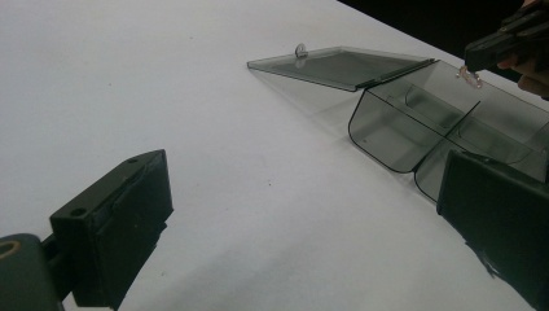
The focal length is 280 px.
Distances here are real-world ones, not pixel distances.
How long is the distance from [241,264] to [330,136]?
5.31 inches

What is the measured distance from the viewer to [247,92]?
9.86 inches

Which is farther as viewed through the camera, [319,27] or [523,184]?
[319,27]

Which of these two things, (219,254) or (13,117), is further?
(13,117)

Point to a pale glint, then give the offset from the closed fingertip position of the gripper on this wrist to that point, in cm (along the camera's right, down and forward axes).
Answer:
(470, 77), offset (19.4, -8.4, 17.9)

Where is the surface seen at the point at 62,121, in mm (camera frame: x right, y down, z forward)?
(-130, -21, 171)

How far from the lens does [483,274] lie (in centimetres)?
16.3

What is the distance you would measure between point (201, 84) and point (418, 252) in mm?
204

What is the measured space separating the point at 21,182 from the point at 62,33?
0.182 m

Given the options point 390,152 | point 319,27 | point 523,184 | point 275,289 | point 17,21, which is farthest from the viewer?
point 319,27

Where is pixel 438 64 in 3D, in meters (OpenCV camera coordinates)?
(0.188, -0.105, 0.320)

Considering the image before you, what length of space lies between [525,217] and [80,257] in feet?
0.319

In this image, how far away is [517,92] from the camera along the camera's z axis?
44.9cm

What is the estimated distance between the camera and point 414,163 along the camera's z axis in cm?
20.0

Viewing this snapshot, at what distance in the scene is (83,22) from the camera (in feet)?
0.904

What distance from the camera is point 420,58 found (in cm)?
46.3

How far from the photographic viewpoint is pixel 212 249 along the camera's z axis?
13.4 cm

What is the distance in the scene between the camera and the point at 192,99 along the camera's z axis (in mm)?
223
